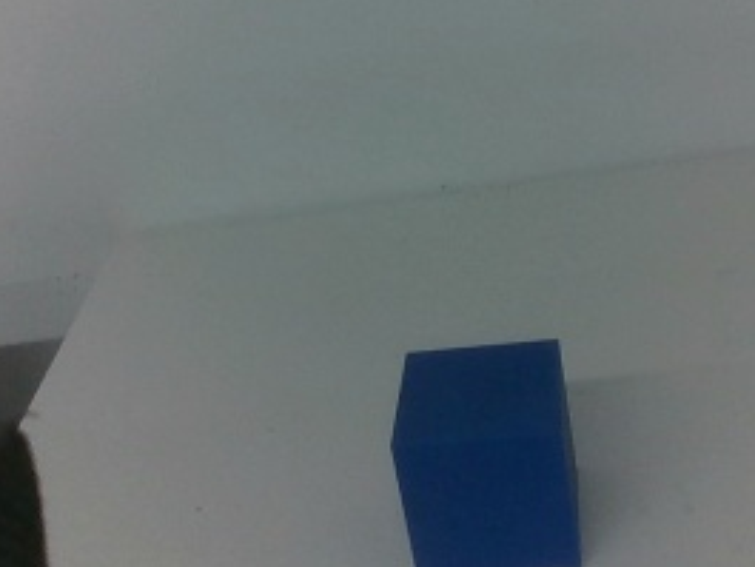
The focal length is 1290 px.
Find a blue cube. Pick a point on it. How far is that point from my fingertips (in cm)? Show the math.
Where the fingertips would meet: at (435, 510), depth ≈ 11.9 cm
Blue cube: at (485, 454), depth ≈ 37.1 cm
Forward = object depth - fingertip depth = 37.1 - 11.9 = 25.2 cm
Right of the fingertips ≈ 2.3 cm
Down from the fingertips ≈ 5.0 cm
Total distance = √(forward² + right² + down²) = √(25.2² + 2.3² + 5.0²) = 25.8 cm
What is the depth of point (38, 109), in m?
0.64
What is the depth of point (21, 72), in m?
0.63
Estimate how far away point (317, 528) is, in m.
0.43
